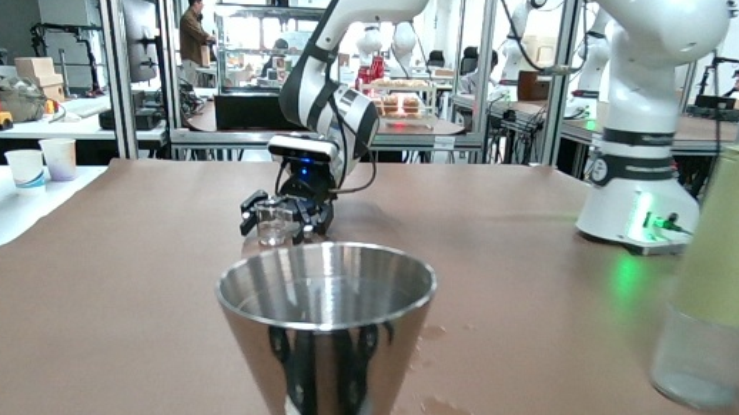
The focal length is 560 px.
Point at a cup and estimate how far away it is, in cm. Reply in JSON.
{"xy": [57, 149], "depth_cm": 124.3}
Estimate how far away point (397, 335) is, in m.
0.11
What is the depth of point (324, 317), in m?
0.14
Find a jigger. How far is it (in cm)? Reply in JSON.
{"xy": [296, 300], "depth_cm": 13.6}
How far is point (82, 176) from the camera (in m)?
1.31
